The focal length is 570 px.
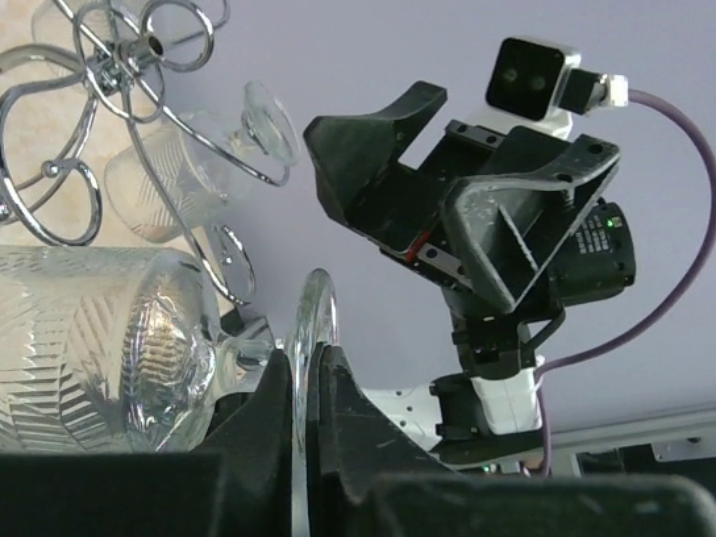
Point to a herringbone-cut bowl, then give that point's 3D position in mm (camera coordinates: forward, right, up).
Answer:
[48, 350], at (131, -75, -20)

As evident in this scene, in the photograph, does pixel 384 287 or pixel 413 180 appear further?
pixel 384 287

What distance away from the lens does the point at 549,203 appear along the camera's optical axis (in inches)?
11.26

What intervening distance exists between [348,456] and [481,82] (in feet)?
2.52

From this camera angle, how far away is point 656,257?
767mm

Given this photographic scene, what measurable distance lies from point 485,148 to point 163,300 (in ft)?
0.78

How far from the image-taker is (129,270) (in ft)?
0.49

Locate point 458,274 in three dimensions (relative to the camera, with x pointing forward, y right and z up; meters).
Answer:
(0.302, 0.052, -0.003)

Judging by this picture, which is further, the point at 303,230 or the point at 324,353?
the point at 303,230

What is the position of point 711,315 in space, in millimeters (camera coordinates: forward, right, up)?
(765, 453, -61)

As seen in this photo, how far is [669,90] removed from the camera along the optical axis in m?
0.72

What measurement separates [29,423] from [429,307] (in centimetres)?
76.9

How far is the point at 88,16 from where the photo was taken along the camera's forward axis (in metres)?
0.25

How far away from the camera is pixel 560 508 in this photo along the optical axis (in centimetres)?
3.3

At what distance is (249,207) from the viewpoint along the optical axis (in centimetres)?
91.5

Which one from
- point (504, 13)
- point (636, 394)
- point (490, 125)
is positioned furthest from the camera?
point (636, 394)

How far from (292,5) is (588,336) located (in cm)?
62.8

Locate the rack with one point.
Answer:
(152, 166)

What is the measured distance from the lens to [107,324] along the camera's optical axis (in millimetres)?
135
